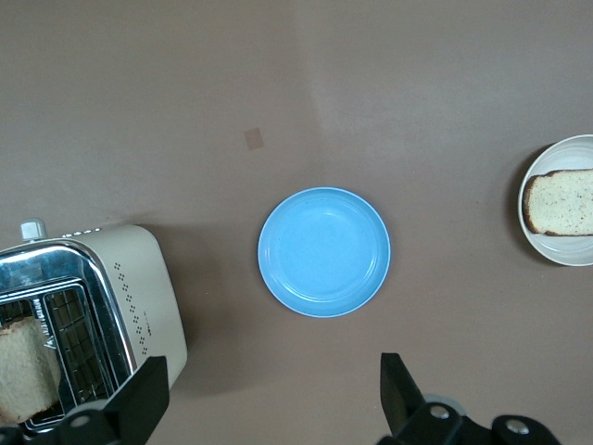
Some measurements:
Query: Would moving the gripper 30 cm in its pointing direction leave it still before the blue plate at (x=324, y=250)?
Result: Yes.
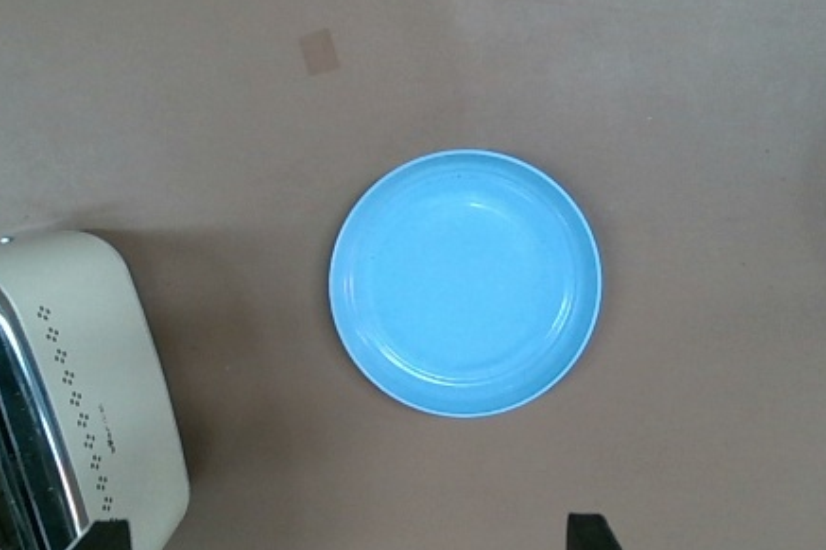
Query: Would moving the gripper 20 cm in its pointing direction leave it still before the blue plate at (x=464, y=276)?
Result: Yes.
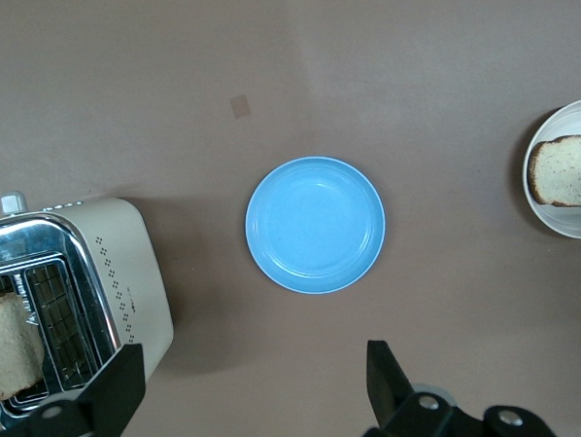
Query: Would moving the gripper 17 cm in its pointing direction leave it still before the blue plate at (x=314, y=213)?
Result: Yes.
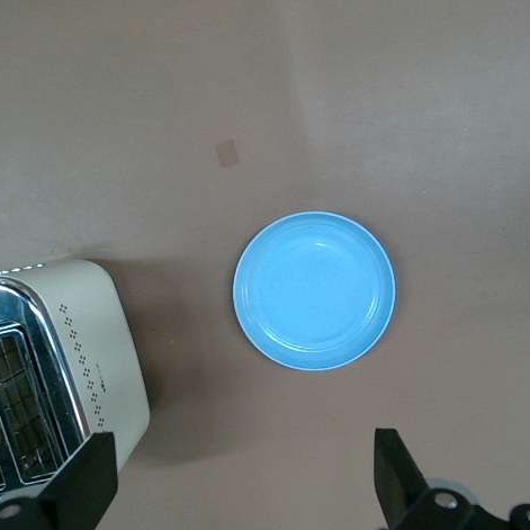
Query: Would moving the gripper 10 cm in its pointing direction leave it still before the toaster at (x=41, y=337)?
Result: Yes.
